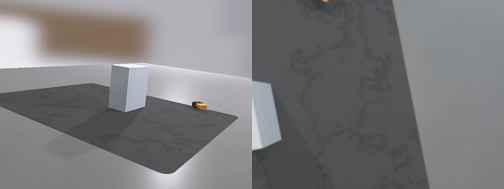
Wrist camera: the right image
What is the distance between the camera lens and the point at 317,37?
18.63 inches

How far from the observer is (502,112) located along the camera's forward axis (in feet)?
1.56

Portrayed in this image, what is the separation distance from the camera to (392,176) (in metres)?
0.47

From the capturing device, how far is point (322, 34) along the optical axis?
47.3cm

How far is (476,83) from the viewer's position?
1.563ft

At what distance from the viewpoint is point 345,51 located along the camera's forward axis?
47.4 cm

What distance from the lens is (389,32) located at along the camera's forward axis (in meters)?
0.47

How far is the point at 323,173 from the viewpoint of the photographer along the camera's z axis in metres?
0.47
